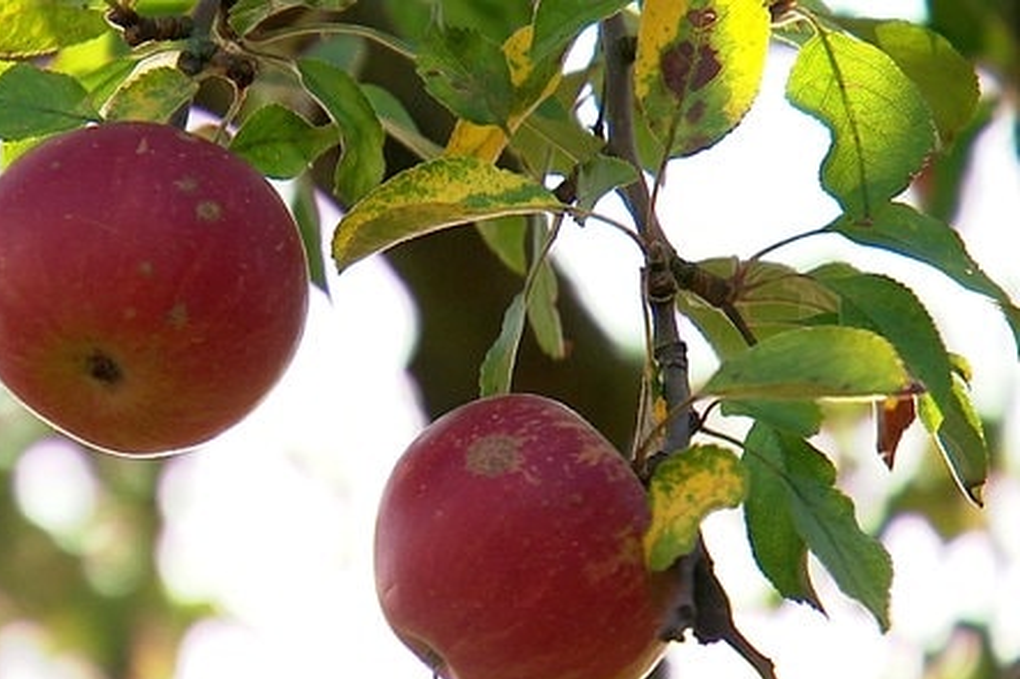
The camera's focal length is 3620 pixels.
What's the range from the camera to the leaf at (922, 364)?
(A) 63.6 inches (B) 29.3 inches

(B)

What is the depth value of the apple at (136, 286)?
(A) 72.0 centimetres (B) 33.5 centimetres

(A)

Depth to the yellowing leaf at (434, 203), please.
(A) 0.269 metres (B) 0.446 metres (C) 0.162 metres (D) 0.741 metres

(D)

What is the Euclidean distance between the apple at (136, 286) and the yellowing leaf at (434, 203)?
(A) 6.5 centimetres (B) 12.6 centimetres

(A)

